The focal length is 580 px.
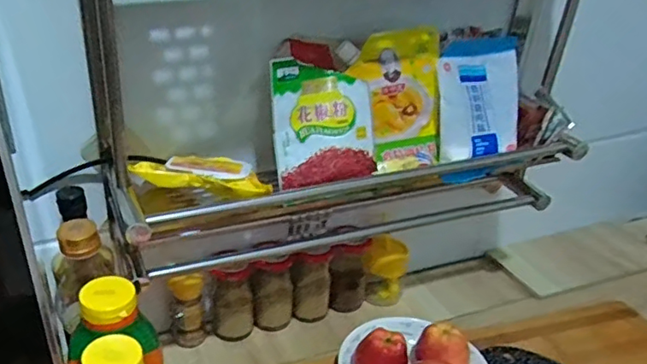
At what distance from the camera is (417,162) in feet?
2.278

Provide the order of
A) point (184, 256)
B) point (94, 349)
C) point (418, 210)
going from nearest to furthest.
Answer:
point (94, 349)
point (184, 256)
point (418, 210)

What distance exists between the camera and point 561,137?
0.775 m

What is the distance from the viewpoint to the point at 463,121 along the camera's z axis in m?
0.725

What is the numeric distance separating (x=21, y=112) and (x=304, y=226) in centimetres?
36.4

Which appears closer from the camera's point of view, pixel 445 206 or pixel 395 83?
pixel 395 83

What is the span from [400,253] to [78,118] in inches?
19.22

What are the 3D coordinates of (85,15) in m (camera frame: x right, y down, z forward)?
(-0.241, -0.165, 0.572)

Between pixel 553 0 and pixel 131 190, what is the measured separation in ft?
1.843

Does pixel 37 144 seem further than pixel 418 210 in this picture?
No

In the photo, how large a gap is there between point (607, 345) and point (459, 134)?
36.0 centimetres

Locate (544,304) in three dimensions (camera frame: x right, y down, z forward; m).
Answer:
(0.328, 0.190, 0.909)

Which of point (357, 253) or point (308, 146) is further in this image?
point (357, 253)

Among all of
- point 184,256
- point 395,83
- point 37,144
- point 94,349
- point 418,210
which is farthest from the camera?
point 418,210

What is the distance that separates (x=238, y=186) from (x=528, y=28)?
0.460 m

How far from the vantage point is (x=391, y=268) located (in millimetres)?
864

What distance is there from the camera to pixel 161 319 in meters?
0.781

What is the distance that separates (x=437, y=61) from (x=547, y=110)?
6.93 inches

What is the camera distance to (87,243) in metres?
0.546

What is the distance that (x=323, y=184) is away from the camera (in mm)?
656

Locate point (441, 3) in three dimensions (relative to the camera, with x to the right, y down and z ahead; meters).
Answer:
(0.144, -0.223, 0.788)

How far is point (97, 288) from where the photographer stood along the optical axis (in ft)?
1.700

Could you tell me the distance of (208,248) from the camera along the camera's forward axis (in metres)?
0.799
